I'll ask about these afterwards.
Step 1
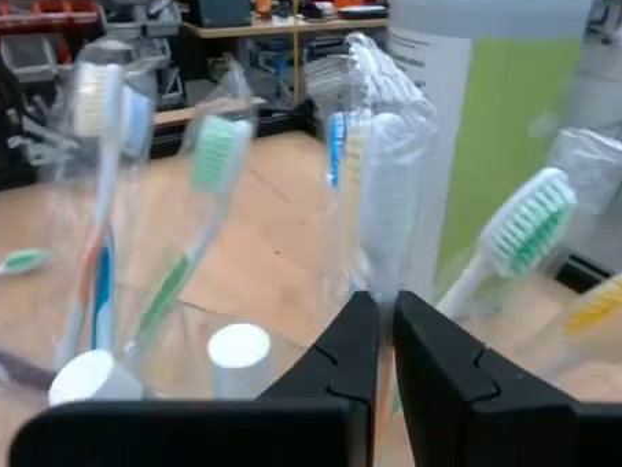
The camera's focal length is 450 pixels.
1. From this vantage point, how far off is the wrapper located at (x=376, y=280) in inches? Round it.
Estimated at 4 inches.
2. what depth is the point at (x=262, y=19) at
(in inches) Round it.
Close to 80 inches.
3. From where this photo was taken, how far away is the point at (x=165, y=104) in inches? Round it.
It's about 78 inches away.
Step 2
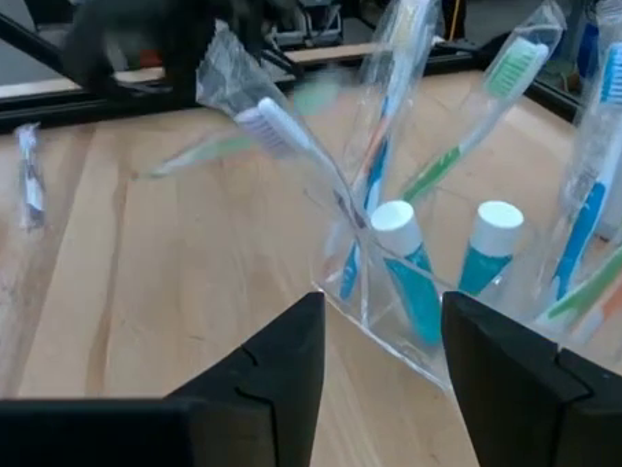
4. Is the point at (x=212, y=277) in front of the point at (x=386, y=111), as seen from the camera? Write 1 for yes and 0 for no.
0
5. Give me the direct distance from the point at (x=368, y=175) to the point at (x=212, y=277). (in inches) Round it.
That's roughly 5 inches.
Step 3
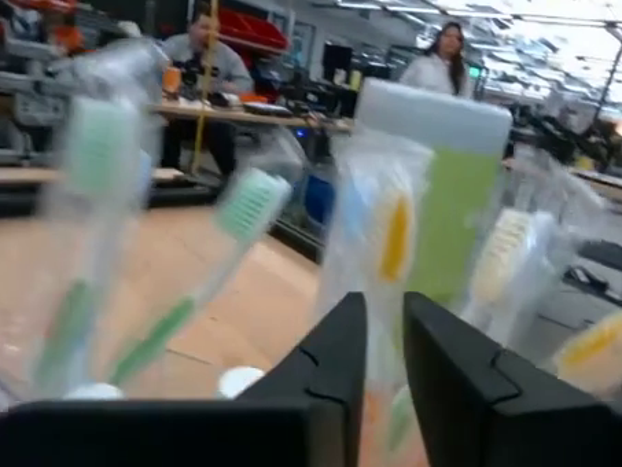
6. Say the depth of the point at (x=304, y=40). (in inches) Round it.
Close to 179 inches.
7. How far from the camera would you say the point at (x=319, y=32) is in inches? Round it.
Roughly 180 inches.
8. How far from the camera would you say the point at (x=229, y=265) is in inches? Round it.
It's about 7 inches away.
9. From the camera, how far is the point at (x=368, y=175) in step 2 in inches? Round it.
Looks like 11 inches.
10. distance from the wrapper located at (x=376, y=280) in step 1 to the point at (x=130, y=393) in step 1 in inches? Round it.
Around 4 inches, point to point.
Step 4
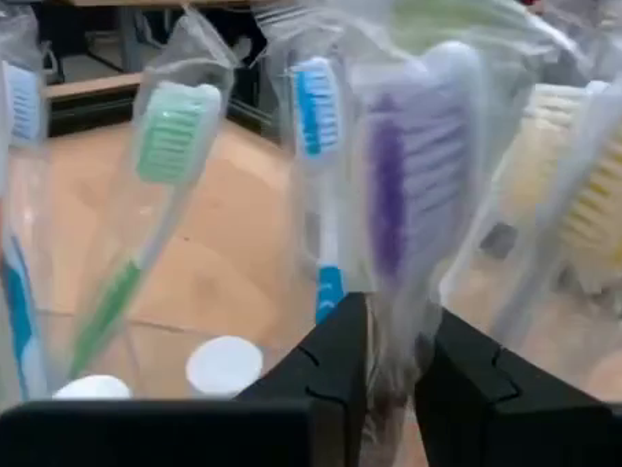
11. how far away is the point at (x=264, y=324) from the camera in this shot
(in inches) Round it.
Approximately 11 inches.
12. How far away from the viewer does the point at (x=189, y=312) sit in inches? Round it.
Somewhere near 11 inches.
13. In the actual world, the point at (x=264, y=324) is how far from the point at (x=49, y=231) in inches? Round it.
It comes to 7 inches.
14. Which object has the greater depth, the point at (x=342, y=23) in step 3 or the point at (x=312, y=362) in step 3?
The point at (x=342, y=23) in step 3 is deeper.
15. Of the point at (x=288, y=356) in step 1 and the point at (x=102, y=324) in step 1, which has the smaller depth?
I'd say the point at (x=102, y=324) in step 1.
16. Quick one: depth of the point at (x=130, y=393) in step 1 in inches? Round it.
Depth: 6 inches.
